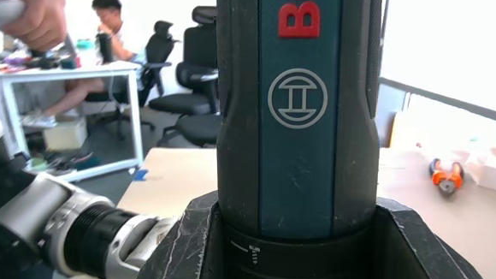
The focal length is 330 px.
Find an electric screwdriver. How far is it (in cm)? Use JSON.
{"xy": [299, 21], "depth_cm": 6.3}
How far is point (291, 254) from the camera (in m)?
0.07
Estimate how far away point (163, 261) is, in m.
0.07
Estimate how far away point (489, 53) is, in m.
0.93
